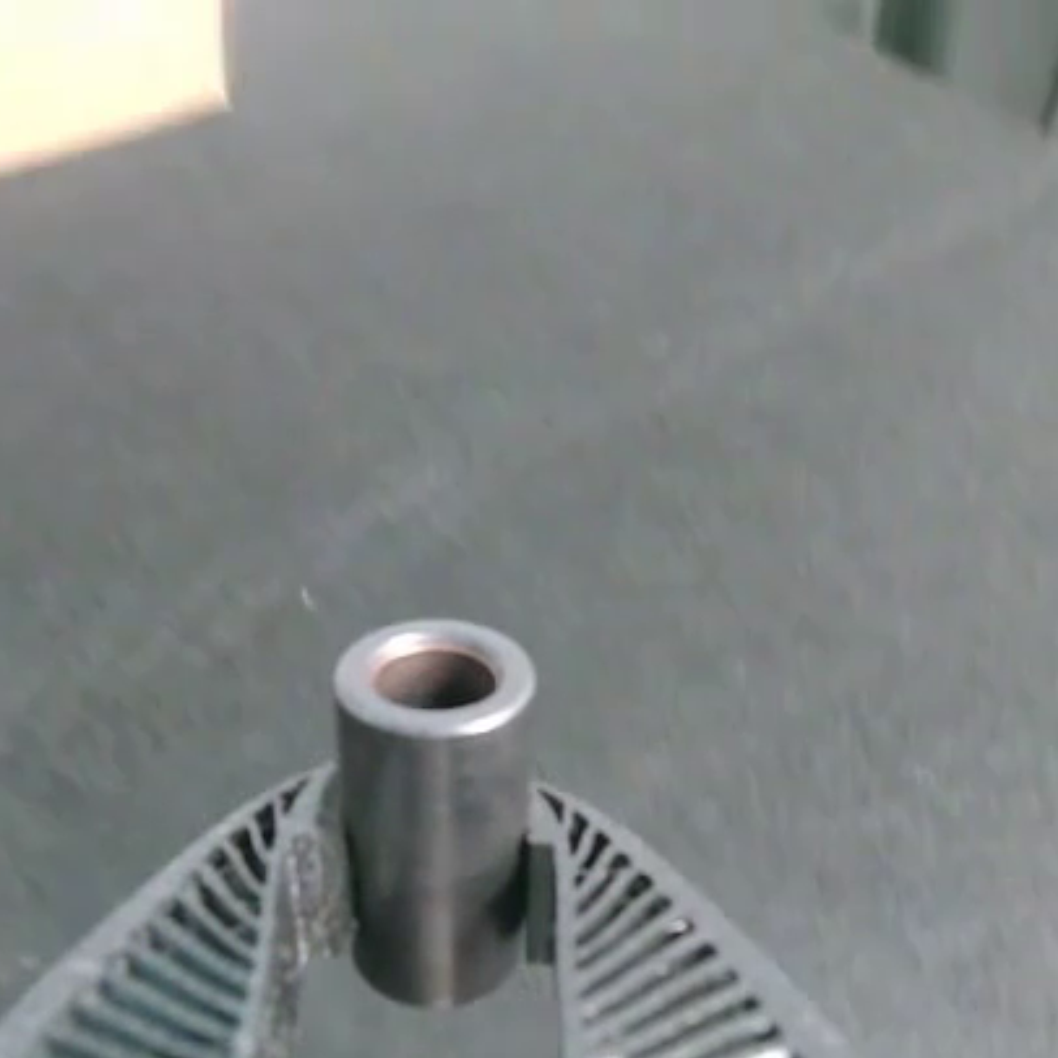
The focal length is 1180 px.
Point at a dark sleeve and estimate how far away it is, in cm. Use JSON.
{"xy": [431, 780], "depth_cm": 11.5}
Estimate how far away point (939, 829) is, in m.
0.24
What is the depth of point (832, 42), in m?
0.46
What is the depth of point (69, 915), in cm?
21.7
